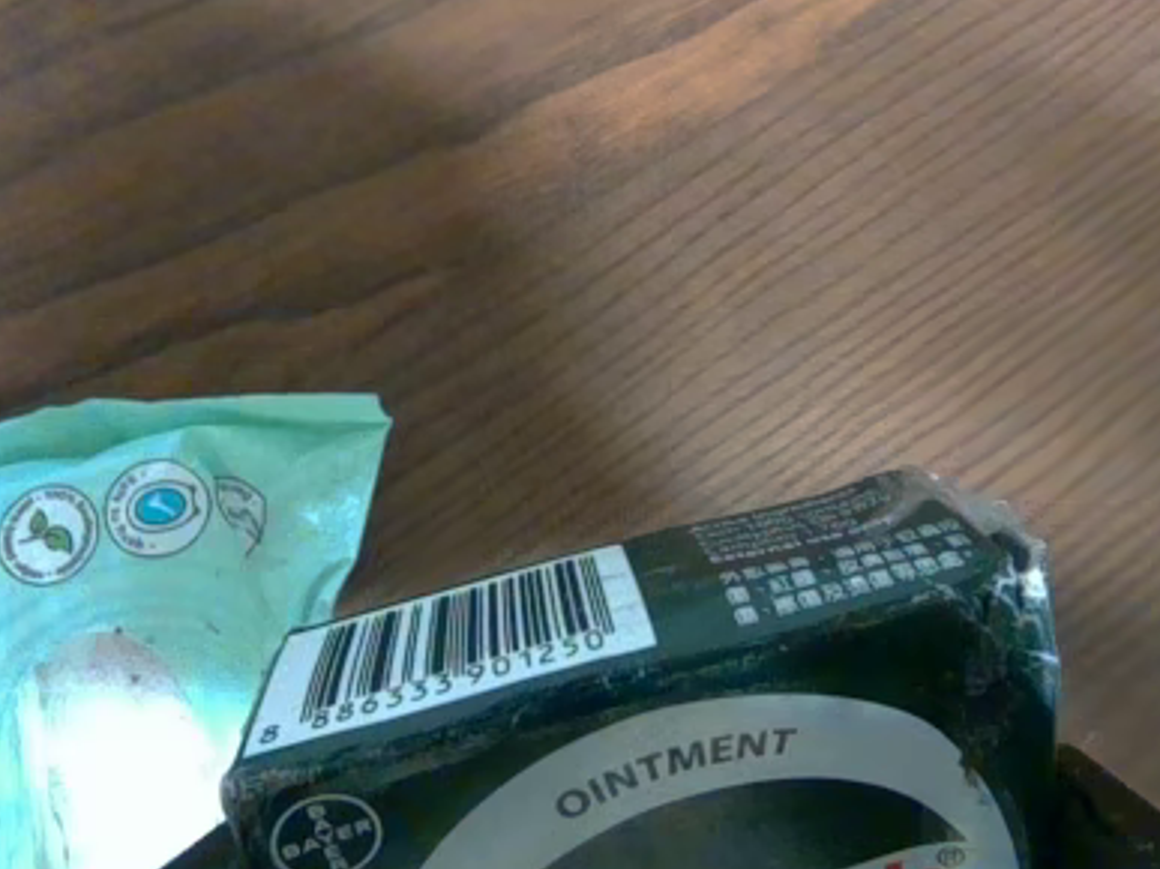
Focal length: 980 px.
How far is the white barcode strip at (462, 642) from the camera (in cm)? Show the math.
Real size ≈ 3.0 cm
Endpoints: (263, 698), (638, 593)
Size in the image = sqrt((638 - 263)^2 + (698 - 593)^2) = 389 px
Distance from the camera = focal length * real size / size in the image = 980 * 3.0 / 389 = 7.6 cm
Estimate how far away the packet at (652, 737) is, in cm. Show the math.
Real size ≈ 6.2 cm
Endpoints: (247, 737), (1053, 737)
Size in the image = 1053 - 247 = 806 px
Distance from the camera = focal length * real size / size in the image = 980 * 6.2 / 806 = 7.5 cm
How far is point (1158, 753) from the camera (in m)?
0.204
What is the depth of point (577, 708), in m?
0.070
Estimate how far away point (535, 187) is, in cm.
18.3
